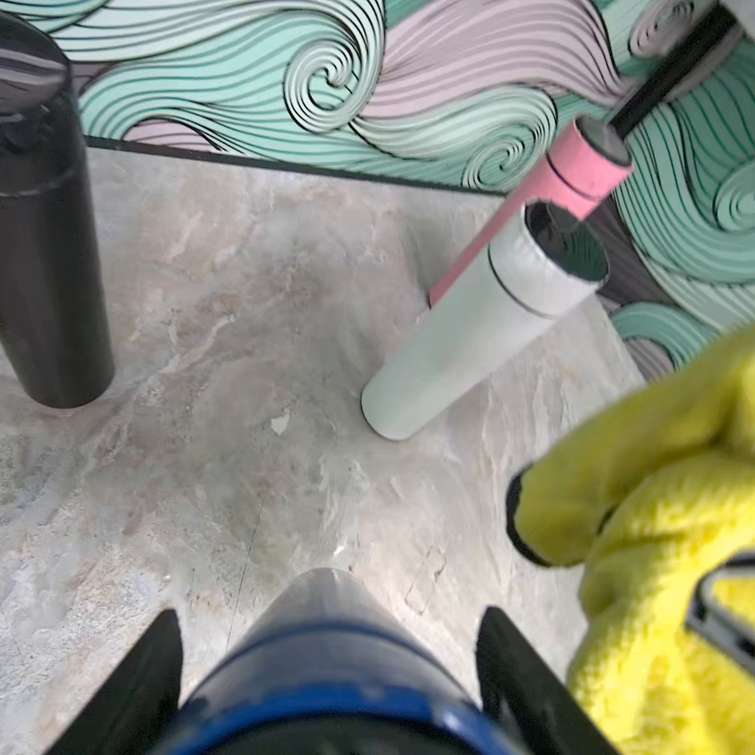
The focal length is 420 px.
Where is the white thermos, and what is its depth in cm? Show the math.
Location: (487, 326)
Opposite edges: (448, 289), (504, 361)
Apparent size = √((504 − 448)² + (361 − 289)²) = 91 px
Real size ≈ 6.1 cm
Distance from the camera = focal length × real size ÷ apparent size = 420 × 6.1 ÷ 91 = 28.2 cm
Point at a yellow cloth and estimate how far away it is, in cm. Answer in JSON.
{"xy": [715, 458], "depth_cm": 10.6}
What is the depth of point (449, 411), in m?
0.458
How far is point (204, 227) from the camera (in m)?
0.445
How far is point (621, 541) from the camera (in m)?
0.119
